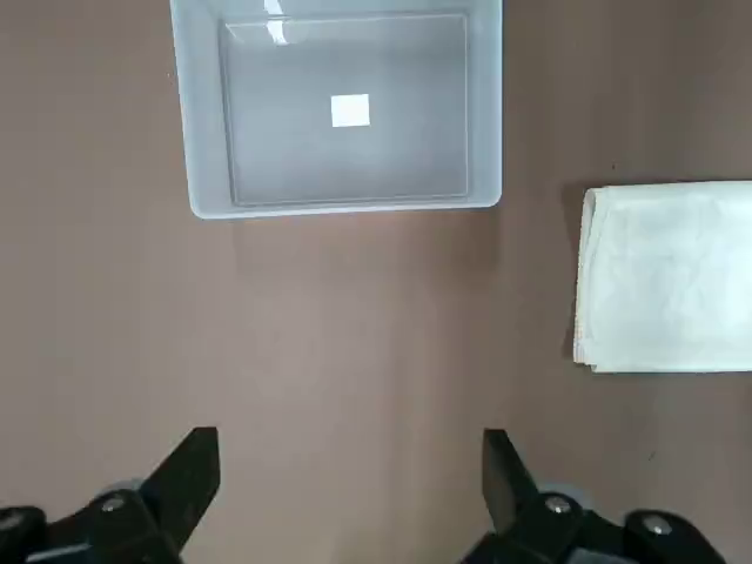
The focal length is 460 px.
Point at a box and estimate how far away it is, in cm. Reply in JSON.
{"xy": [340, 208], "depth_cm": 47.5}
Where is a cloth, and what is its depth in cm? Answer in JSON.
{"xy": [670, 276], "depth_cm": 56.9}
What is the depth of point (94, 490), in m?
0.631
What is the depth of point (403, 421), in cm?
61.2
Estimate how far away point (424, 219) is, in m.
0.571
